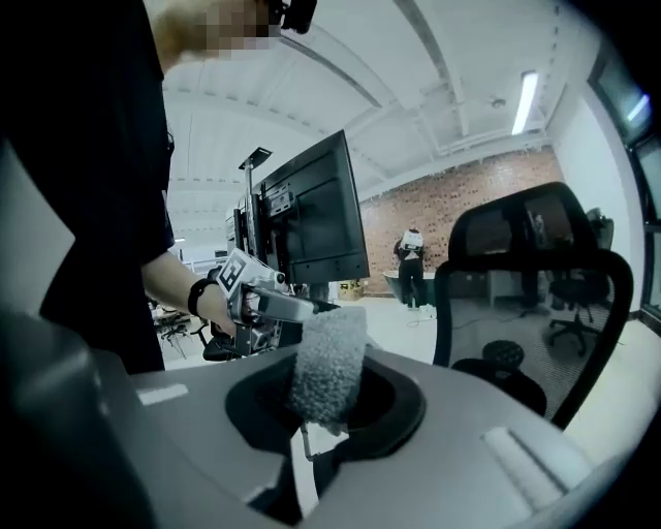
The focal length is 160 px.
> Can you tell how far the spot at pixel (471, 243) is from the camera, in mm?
Somewhere near 327 mm.
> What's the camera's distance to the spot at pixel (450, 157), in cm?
It's 218.7 cm away.
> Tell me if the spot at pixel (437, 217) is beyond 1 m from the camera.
yep
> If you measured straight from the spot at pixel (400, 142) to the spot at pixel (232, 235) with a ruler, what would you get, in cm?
290.7 cm or so.
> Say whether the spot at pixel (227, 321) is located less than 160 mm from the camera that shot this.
nope
